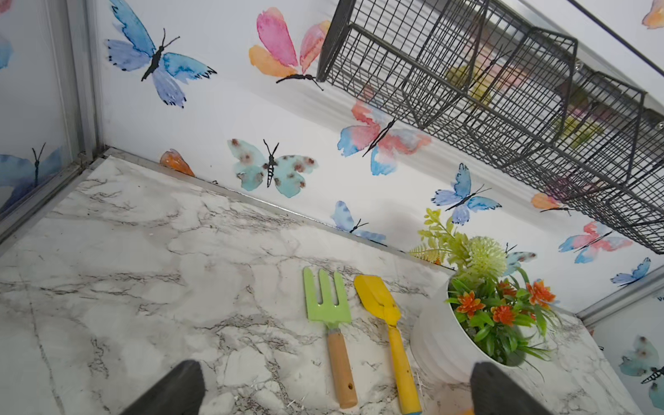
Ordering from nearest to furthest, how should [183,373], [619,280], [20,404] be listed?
[183,373], [20,404], [619,280]

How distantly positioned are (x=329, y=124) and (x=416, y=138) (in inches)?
5.82

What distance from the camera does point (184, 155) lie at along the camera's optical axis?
496 millimetres

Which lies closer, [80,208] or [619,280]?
[80,208]

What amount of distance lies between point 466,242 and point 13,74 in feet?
1.967

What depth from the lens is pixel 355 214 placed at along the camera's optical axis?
0.575 metres

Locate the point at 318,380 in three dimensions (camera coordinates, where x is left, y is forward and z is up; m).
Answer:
(0.016, 0.348, -0.204)

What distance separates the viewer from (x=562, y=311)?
73.4 cm

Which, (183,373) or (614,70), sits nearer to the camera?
(183,373)

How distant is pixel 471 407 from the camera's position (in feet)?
1.362

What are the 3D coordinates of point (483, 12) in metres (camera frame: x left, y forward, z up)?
(-0.184, 0.343, 0.221)

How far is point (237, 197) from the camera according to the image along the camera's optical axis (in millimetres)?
504

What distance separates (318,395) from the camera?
33.7 centimetres

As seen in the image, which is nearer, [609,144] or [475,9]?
[475,9]

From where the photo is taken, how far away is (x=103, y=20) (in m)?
0.381

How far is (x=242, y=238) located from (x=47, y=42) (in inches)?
12.82

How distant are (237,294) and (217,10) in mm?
353

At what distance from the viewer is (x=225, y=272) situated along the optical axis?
1.292ft

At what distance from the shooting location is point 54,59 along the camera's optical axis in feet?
1.191

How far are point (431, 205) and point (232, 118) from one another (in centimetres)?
39.7

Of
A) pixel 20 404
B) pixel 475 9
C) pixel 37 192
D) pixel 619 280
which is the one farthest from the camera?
pixel 619 280

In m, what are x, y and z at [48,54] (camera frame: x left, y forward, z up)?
(0.351, 0.354, 0.177)

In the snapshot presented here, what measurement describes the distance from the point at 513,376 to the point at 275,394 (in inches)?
17.22
